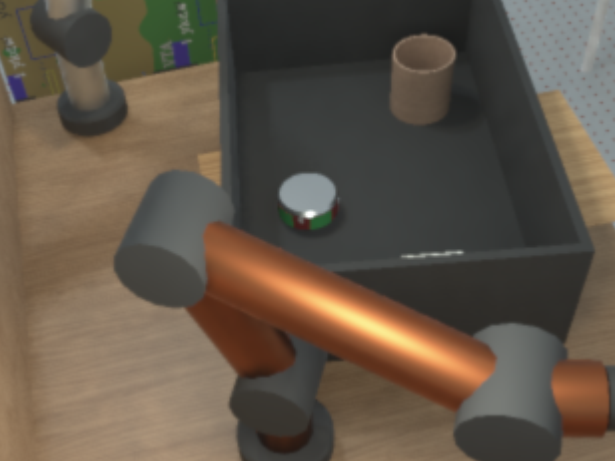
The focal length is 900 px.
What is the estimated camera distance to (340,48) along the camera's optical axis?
149.1 centimetres

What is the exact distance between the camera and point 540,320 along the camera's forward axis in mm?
1079

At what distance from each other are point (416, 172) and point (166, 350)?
1.492 feet

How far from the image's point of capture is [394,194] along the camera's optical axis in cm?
130.1

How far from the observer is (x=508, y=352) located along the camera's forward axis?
74.9 cm

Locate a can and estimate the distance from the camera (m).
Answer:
(308, 202), 1.247 m

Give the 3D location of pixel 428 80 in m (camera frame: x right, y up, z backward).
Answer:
(0.172, 0.214, -1.342)

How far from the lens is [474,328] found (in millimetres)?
1081

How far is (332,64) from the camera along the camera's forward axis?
1.511 meters

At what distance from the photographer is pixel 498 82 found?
1.318 meters

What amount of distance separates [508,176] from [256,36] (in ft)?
1.509

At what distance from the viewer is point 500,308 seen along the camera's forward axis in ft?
3.465

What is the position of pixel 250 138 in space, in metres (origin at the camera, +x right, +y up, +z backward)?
(-0.088, 0.140, -1.395)

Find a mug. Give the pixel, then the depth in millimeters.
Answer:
(422, 88), 1352 millimeters
